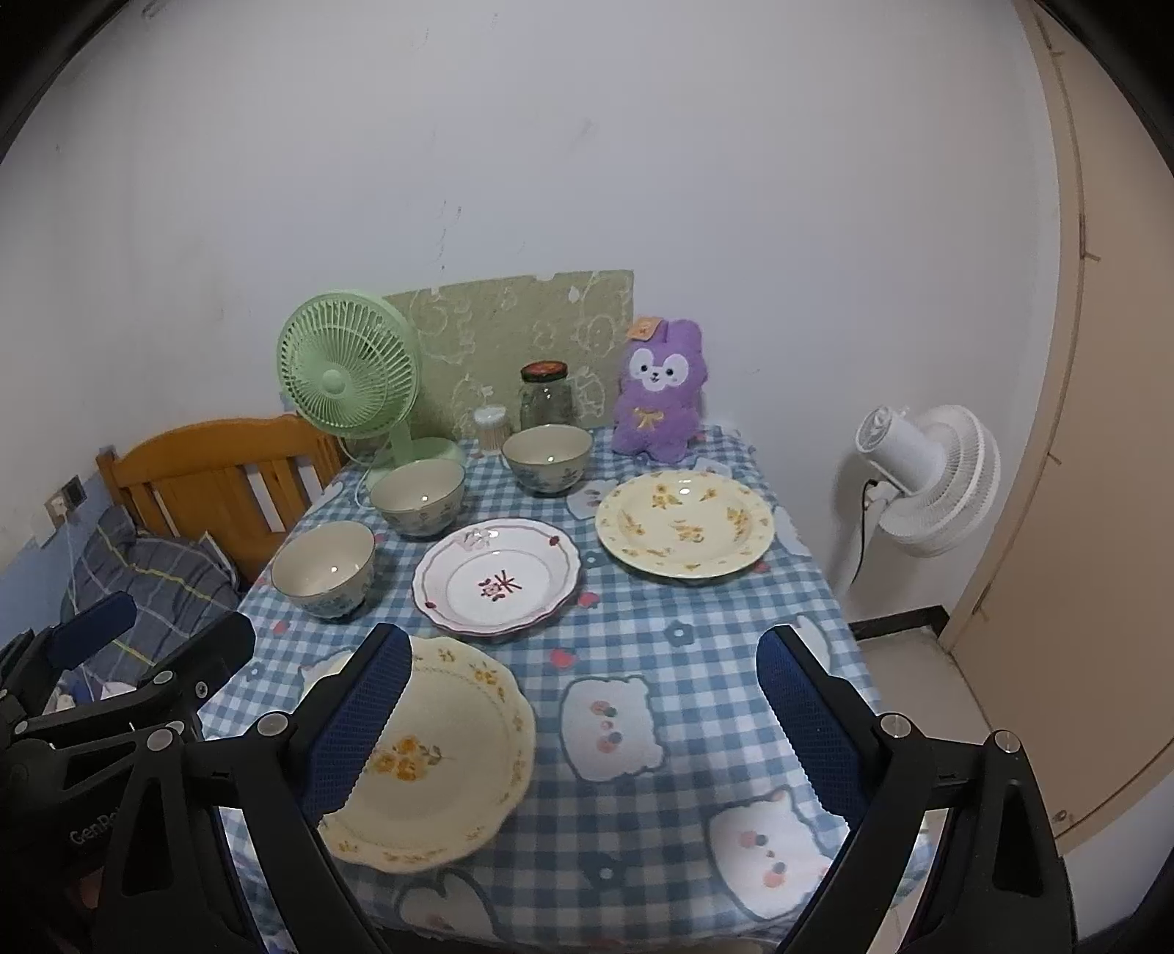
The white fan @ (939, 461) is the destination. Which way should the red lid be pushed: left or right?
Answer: right
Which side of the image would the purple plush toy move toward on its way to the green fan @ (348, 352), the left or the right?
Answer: left
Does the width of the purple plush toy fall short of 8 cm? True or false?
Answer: False
